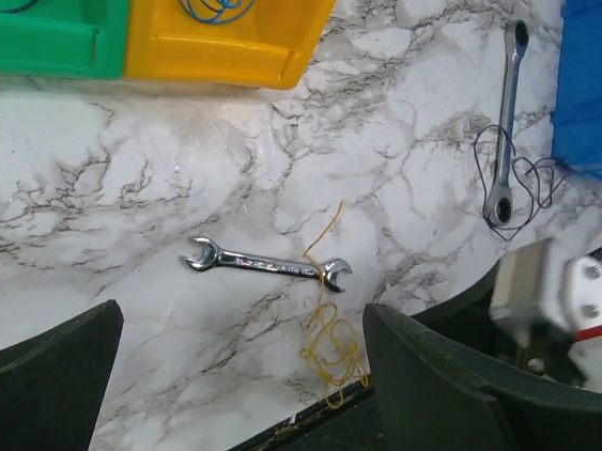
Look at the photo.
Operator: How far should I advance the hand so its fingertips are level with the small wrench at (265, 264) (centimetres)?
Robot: 12.2 cm ahead.
